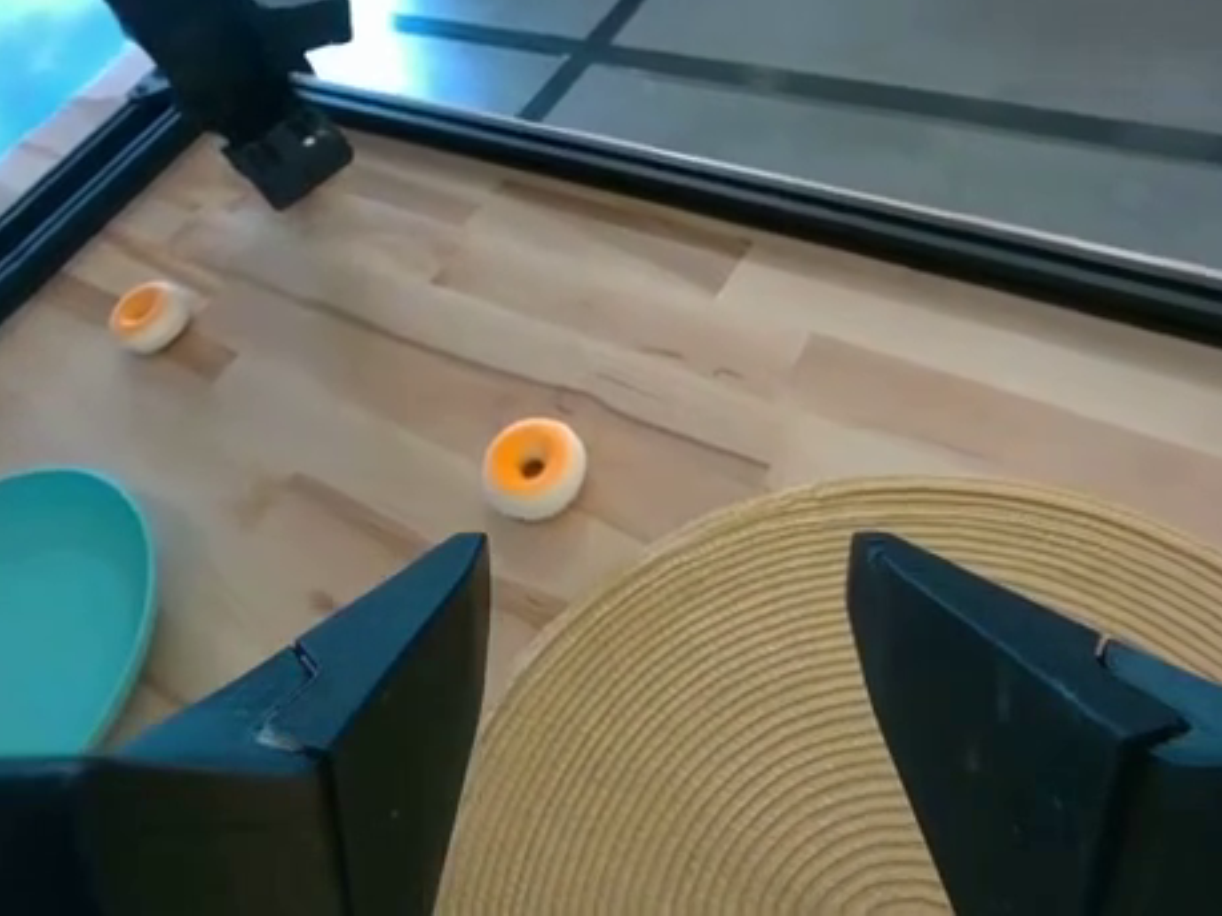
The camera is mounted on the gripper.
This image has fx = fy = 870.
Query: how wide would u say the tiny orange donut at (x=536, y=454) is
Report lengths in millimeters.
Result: It measures about 46 mm.
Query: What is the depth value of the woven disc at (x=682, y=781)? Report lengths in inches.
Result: Roughly 12.4 in from the viewpoint.
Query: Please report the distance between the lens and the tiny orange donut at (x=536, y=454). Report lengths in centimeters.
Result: The depth is 39.5 cm.
